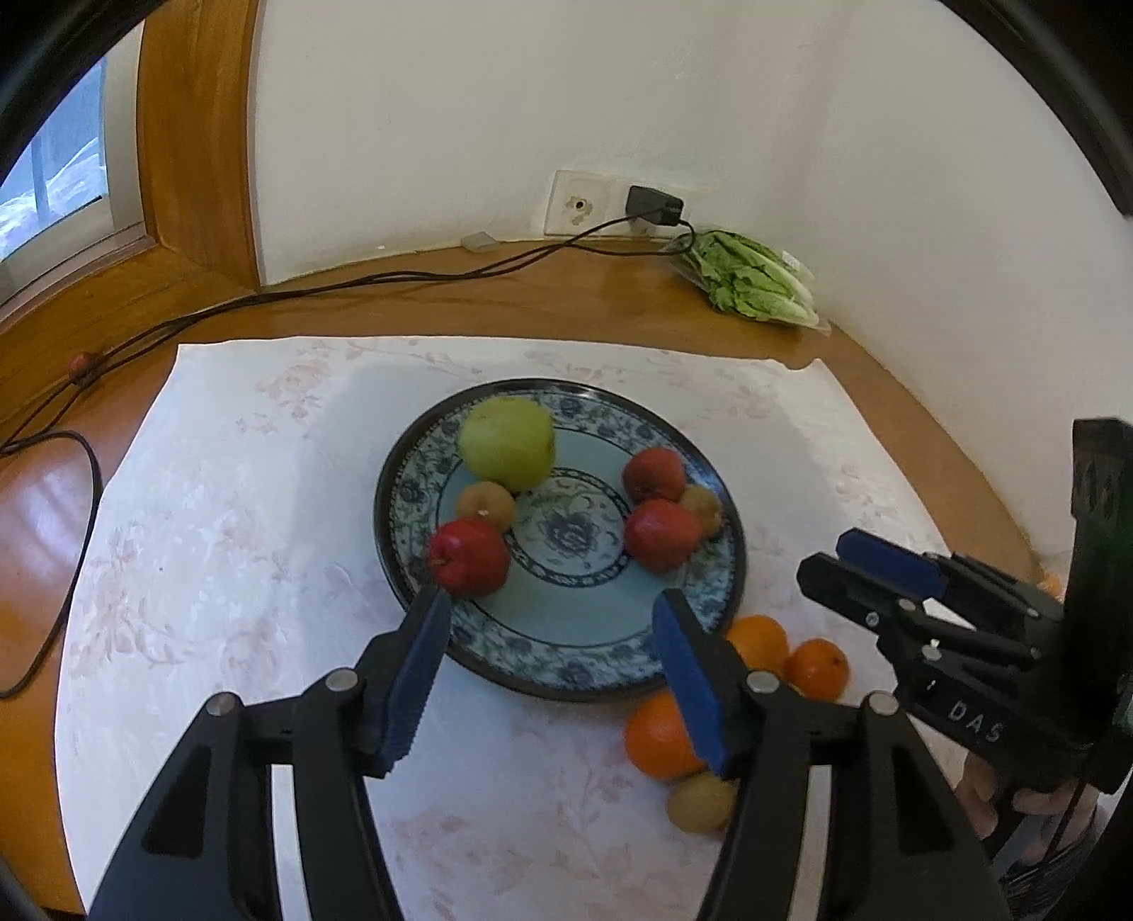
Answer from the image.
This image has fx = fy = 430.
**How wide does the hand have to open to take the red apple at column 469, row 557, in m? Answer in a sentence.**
The width across the red apple at column 469, row 557 works out to 0.030 m.

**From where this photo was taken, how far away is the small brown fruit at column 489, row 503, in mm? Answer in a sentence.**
The depth of the small brown fruit at column 489, row 503 is 175 mm.

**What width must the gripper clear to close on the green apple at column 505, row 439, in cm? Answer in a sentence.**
The width of the green apple at column 505, row 439 is 4.3 cm.

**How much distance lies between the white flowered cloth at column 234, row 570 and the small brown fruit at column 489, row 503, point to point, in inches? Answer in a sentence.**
The direct distance between the white flowered cloth at column 234, row 570 and the small brown fruit at column 489, row 503 works out to 4.8 in.

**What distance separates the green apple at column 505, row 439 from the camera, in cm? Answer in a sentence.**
The camera sees the green apple at column 505, row 439 at a depth of 17.8 cm.

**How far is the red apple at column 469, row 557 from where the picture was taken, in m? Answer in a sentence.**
The red apple at column 469, row 557 is at a depth of 0.153 m.

